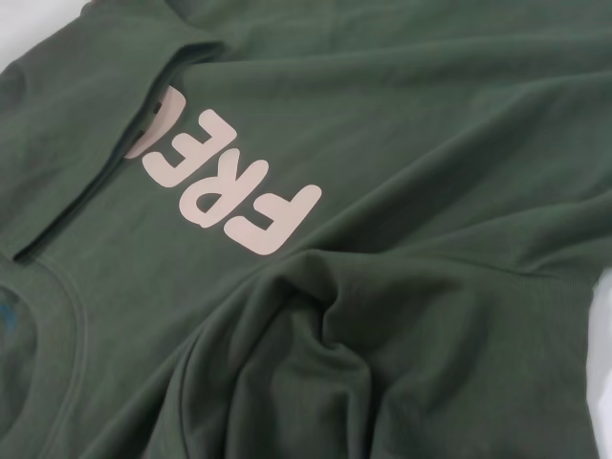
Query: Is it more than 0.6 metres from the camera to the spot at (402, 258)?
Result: No
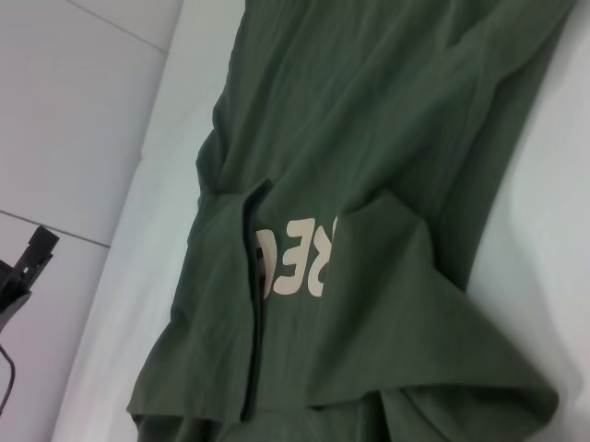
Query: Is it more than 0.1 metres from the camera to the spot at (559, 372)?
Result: Yes
